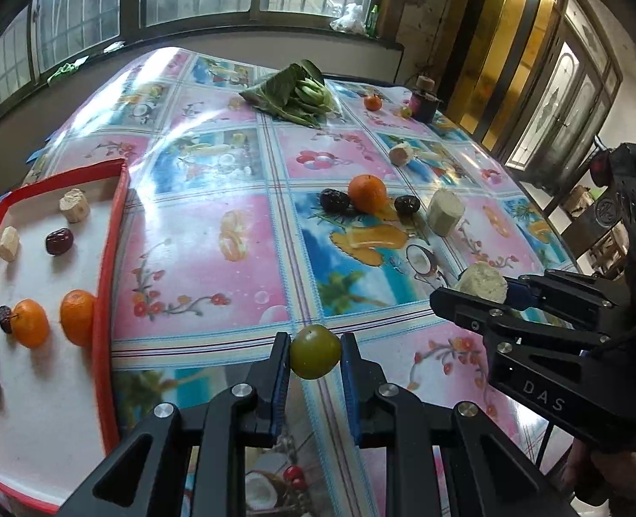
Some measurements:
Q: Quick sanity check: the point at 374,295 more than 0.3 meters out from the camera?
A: No.
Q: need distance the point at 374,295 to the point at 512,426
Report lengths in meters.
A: 0.160 meters.
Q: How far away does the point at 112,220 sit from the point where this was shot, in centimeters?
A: 15.2 centimeters.
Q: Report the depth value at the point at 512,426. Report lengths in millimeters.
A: 129 millimeters.
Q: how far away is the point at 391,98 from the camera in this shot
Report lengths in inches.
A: 20.0 inches.
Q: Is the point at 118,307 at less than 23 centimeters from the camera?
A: Yes.
